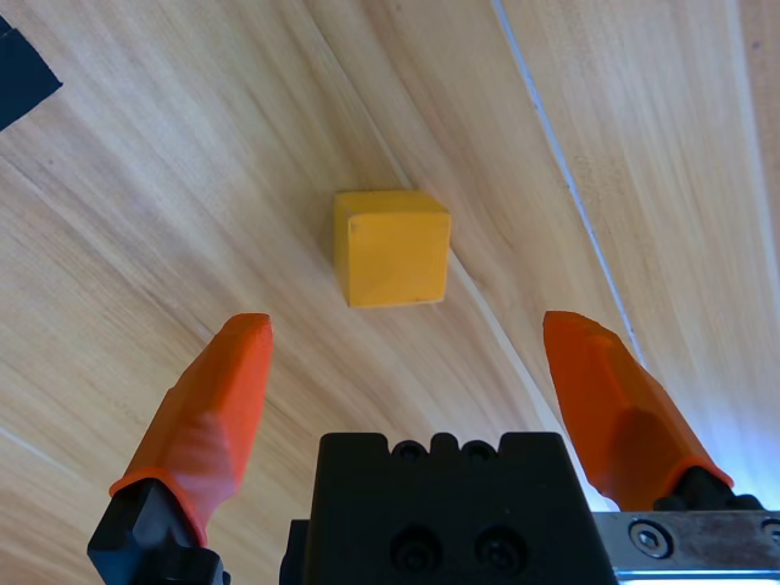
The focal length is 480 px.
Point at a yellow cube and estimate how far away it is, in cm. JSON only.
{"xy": [390, 248], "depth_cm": 18.2}
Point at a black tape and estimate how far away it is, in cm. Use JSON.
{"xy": [18, 73], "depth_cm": 16.3}
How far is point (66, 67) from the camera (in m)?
0.17
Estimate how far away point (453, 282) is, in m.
0.24
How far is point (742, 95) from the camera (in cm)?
23.5
